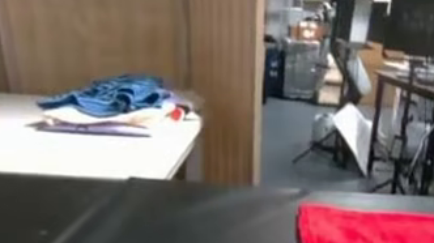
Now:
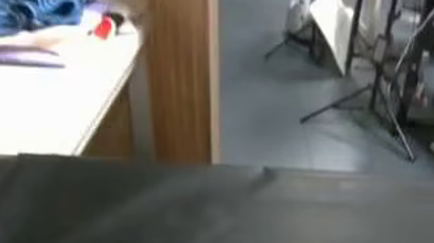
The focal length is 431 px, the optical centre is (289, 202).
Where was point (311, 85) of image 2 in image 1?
[336, 184]
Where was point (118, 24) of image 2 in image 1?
[186, 112]
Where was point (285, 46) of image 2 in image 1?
[311, 152]
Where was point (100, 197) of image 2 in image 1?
[188, 199]
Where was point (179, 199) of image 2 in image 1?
[242, 202]
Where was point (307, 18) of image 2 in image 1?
[331, 128]
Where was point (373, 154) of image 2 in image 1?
hidden
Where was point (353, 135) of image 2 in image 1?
hidden
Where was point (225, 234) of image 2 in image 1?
[276, 219]
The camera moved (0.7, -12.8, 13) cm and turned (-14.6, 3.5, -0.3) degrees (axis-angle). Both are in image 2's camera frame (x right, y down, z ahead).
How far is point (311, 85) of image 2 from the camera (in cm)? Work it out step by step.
Match in image 1: (336, 184)
Lens distortion: small
With the camera's turn undone = (336, 184) rotated by (14.6, -3.5, 0.3) degrees = (311, 71)
Shift in y = 71 - 85 = -14 px
Pixels from centre = 71 - 202 = -131 px
Depth = (focal length * move down - pixels from centre * move ahead) / shift = (431 * (-12.8) - (-131) * 13) / (-14) = (-5516.8 - (-1703)) / (-14) = -3813.8 / (-14) = 272.4 cm
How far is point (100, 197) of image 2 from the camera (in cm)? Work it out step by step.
Match in image 1: (188, 199)
Lens distortion: small
With the camera's turn undone = (188, 199) rotated by (14.6, -3.5, 0.3) degrees = (156, 85)
Shift in y = 85 - 197 = -112 px
Pixels from centre = 85 - 202 = -117 px
Depth = (focal length * move down - pixels from centre * move ahead) / shift = (431 * (-12.8) - (-117) * 13) / (-112) = (-5516.8 - (-1521)) / (-112) = -3995.8 / (-112) = 35.7 cm
